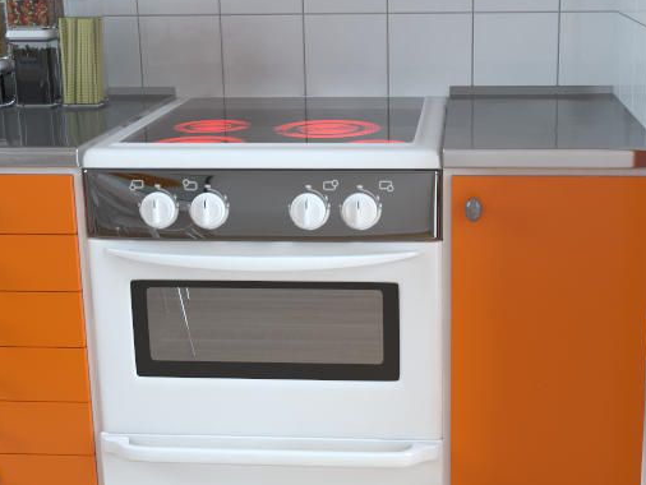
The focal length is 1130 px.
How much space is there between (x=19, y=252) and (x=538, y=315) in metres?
0.91

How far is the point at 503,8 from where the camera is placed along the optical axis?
244 cm

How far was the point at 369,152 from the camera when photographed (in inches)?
74.2

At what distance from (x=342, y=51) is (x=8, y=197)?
0.86 m

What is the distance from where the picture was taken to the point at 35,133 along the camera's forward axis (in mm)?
2096

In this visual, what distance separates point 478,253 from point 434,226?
9cm

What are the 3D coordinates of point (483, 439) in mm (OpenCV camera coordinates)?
(283, 347, 1987)

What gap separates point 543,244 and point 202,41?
3.36ft

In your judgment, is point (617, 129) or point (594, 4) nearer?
point (617, 129)

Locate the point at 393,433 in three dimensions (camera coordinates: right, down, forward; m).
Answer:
(0.13, 0.34, 2.00)

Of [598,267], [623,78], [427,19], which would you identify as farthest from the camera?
[427,19]

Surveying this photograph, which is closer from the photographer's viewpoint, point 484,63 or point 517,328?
point 517,328

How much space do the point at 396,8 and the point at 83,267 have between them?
927 mm

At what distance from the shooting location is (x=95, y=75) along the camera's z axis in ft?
7.81

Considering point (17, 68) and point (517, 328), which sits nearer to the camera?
point (517, 328)

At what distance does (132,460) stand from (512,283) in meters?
0.74

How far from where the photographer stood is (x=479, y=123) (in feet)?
6.89

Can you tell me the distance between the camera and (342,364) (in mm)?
1987

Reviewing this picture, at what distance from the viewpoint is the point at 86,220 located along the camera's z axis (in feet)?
6.50

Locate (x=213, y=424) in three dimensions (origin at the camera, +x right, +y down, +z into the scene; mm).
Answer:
(-195, 326, 2045)

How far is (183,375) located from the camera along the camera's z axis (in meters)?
2.03

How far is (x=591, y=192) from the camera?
1.85 meters

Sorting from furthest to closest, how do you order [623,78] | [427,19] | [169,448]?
[427,19] → [623,78] → [169,448]
